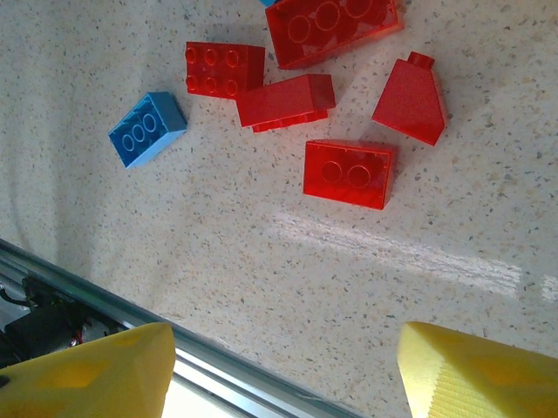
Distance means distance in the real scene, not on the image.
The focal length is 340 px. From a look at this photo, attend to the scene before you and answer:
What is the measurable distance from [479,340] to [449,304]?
14.3cm

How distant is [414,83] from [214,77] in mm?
119

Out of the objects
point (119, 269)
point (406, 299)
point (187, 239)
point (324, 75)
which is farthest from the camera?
point (119, 269)

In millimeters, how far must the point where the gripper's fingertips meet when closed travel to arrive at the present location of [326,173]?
118

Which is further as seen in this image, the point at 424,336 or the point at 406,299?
the point at 406,299

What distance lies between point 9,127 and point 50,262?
181 mm

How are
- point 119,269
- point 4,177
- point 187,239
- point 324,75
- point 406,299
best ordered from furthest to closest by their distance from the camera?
point 4,177 → point 119,269 → point 187,239 → point 406,299 → point 324,75

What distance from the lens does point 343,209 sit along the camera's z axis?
0.220 m

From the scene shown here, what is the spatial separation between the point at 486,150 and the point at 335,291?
13.0 centimetres

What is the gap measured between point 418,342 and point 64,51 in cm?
36.4

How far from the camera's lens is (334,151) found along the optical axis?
188mm

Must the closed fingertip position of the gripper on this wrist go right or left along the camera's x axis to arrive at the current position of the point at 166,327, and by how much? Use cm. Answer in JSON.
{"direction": "left", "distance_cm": 3.1}

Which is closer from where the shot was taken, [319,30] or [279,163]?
[319,30]

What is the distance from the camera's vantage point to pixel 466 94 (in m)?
0.167

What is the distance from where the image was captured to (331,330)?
0.256 metres

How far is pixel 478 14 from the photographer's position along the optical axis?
155 millimetres

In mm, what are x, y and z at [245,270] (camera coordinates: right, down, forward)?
(-29, 47, 280)

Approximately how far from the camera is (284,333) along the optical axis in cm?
28.0

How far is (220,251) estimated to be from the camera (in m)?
0.287

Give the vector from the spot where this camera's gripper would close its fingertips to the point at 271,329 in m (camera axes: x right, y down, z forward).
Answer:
(-0.009, 0.064, 0.194)

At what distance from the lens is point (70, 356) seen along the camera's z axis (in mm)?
70

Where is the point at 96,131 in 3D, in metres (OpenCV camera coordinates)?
(-0.173, -0.077, 0.318)

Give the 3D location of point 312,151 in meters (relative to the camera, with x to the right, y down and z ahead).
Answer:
(0.018, -0.034, 0.193)

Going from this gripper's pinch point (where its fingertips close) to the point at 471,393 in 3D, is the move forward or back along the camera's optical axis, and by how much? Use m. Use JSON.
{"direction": "back", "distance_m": 0.033}

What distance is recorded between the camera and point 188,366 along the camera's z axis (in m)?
0.368

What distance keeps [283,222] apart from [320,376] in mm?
134

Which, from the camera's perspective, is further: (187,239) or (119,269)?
(119,269)
